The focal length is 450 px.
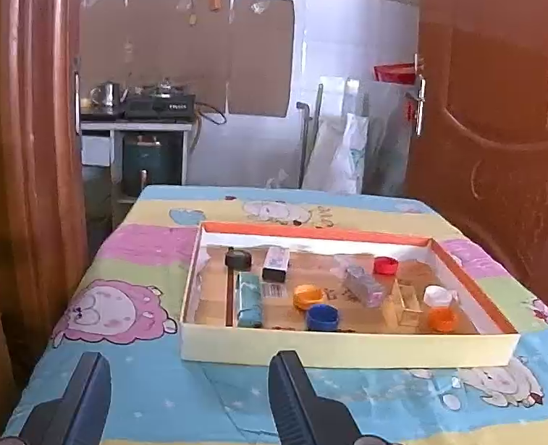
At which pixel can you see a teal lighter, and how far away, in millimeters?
(247,297), 402 millimeters

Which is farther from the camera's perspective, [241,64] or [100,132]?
[241,64]

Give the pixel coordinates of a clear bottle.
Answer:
(363, 286)

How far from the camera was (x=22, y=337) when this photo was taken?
1.158 feet

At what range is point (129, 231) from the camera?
1.816 ft

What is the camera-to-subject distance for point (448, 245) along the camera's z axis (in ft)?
2.118

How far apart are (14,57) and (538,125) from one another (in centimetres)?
91.2

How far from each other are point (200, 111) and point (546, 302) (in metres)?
1.954

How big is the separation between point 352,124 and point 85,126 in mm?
1116

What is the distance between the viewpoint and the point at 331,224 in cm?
66.6

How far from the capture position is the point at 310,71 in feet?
7.754

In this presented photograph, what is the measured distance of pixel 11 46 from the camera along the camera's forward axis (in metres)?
0.280

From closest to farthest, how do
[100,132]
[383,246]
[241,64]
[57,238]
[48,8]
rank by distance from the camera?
[48,8], [57,238], [383,246], [100,132], [241,64]

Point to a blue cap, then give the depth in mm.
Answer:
[322,317], 392 mm

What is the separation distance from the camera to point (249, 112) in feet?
7.808

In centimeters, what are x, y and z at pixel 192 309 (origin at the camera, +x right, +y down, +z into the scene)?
(-7.2, 7.8, 38.8)

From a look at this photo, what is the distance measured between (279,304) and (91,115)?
1.733 metres

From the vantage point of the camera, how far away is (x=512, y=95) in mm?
867

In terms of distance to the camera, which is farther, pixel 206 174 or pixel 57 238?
pixel 206 174

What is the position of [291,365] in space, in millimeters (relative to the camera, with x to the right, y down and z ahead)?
(5, 36, 110)
